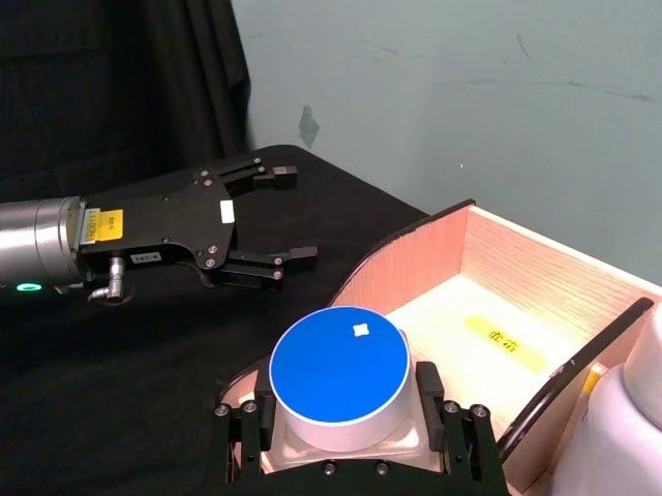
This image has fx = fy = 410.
| pixel of the box | (502,320) |
| yellow label (x, y) | (504,342) |
